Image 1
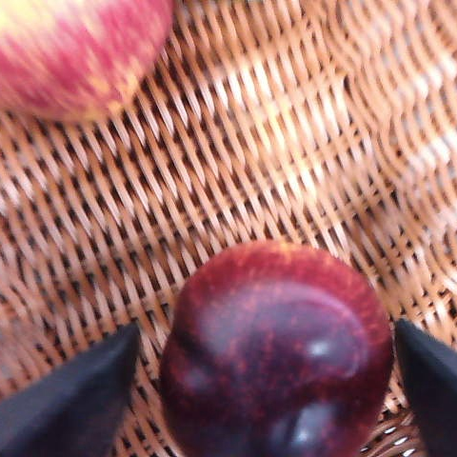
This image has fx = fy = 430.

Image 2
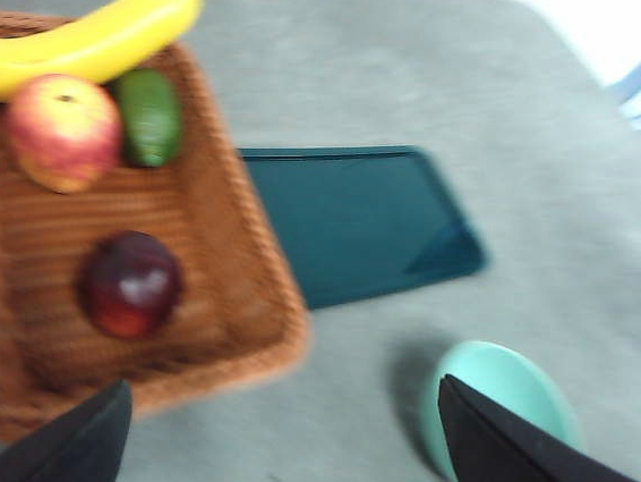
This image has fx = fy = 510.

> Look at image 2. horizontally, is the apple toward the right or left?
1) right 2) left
2
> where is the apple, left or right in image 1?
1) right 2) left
2
